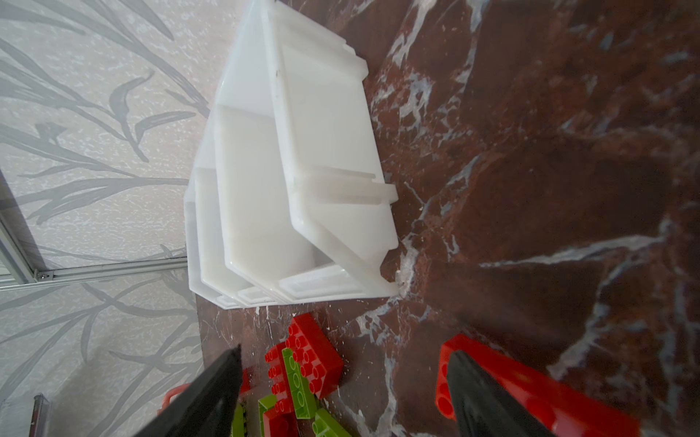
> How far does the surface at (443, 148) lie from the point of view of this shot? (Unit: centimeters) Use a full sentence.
The distance between the lens and the surface at (443, 148) is 13.8 centimeters.
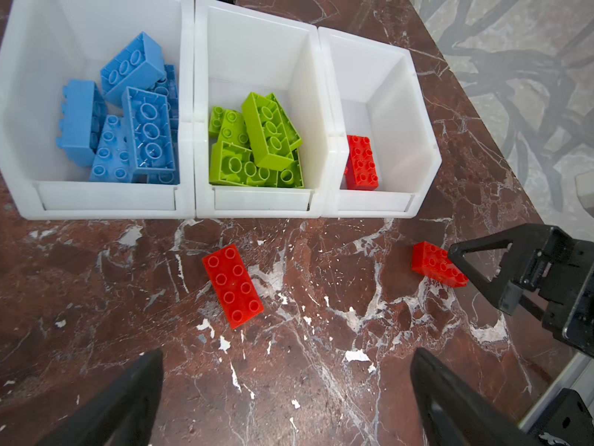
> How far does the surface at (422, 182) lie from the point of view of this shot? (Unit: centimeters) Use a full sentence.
The distance between the lens and the surface at (422, 182) is 27.6 centimeters.
